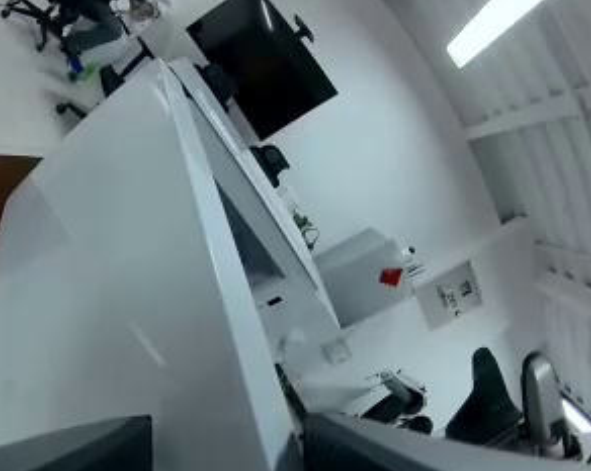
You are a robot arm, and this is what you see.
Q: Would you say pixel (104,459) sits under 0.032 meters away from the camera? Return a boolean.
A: False
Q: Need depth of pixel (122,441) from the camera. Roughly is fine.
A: Roughly 0.06 meters
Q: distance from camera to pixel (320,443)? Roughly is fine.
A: Roughly 0.08 meters
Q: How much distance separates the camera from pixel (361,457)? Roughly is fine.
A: Roughly 0.06 meters
